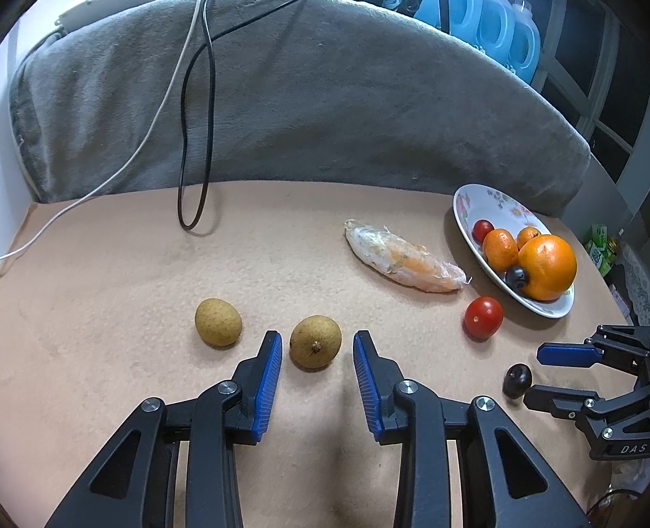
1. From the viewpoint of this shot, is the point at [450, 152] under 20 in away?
yes
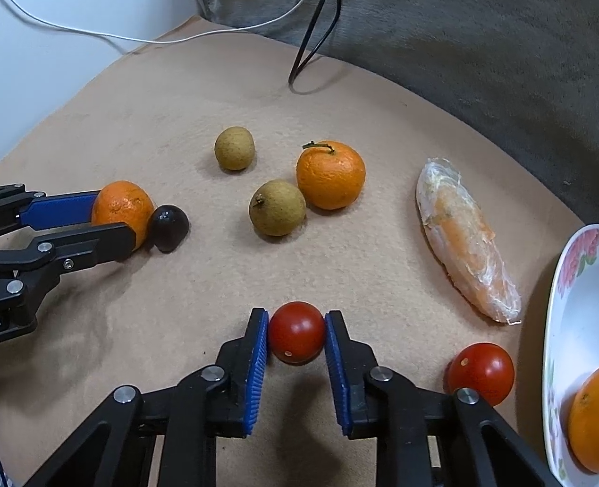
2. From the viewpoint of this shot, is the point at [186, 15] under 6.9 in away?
no
